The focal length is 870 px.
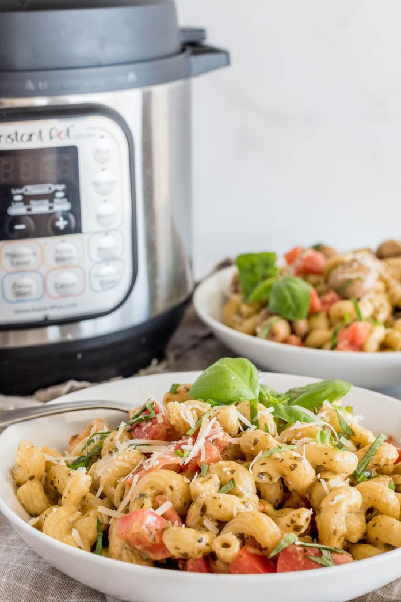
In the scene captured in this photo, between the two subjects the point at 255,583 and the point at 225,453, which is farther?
the point at 225,453

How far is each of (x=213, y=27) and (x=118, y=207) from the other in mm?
610

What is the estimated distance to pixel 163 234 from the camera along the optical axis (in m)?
1.00

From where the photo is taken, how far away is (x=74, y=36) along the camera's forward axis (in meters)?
0.85

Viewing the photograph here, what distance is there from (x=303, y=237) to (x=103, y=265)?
2.31ft

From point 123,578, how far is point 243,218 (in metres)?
1.03

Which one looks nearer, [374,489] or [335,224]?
[374,489]

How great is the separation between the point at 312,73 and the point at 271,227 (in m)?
0.27

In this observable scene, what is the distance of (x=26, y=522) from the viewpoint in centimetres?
66

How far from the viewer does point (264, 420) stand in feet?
2.30

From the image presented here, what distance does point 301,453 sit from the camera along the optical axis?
0.67 m

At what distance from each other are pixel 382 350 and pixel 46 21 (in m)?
0.52

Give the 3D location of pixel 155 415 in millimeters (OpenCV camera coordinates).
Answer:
(-37, 94, 713)

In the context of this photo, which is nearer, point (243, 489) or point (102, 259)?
point (243, 489)

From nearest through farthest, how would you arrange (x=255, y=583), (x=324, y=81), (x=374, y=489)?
1. (x=255, y=583)
2. (x=374, y=489)
3. (x=324, y=81)

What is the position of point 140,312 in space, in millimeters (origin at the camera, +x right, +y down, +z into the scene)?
(-68, 13, 985)

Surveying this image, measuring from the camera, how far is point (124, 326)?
974 millimetres

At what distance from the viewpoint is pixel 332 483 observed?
65cm

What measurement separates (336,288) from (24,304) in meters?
0.38

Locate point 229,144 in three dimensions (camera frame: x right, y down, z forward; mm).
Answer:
(49, -267, 1486)

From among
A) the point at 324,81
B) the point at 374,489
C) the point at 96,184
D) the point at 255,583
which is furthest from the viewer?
the point at 324,81

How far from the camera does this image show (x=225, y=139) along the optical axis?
1482 mm

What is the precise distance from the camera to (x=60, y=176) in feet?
2.90
